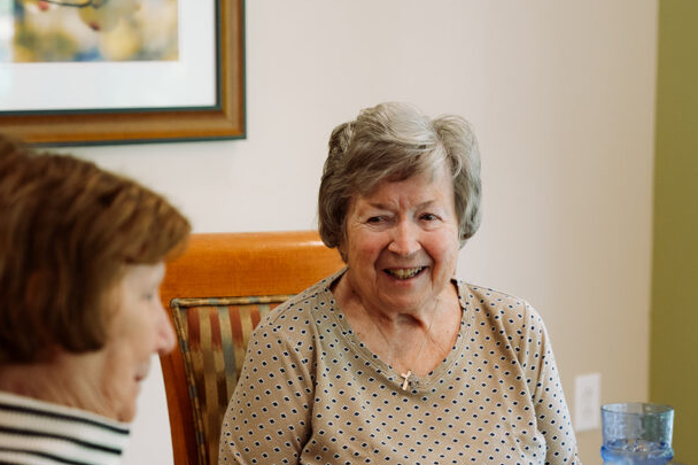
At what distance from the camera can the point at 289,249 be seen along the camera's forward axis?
7.65ft

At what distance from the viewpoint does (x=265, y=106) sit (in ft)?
9.55

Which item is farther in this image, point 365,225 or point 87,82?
point 87,82

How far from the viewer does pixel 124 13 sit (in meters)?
2.70

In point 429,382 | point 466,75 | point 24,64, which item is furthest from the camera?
point 466,75

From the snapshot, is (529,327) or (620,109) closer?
(529,327)

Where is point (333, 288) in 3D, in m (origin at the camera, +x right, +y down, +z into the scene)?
(-0.03, 0.09, 2.15)

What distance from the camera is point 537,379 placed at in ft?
6.95

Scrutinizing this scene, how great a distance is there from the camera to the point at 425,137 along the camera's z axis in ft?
6.86

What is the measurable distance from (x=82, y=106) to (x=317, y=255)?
2.13 feet

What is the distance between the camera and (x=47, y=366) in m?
1.11

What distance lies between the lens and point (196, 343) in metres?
2.20

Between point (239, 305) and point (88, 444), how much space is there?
1.18m

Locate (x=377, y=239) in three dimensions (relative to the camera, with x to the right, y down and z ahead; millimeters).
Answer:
(44, 11, 2060)

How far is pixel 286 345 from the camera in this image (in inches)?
78.9

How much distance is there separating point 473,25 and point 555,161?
43cm

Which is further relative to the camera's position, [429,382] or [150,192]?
[429,382]

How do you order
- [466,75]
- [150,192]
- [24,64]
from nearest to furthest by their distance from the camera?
[150,192] < [24,64] < [466,75]

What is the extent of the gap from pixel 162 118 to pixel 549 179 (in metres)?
1.08

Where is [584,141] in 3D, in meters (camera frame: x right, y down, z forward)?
(0.61, -0.24, 3.40)

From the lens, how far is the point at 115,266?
110 cm

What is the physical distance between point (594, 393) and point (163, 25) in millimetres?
1532

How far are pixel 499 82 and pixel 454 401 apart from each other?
136cm
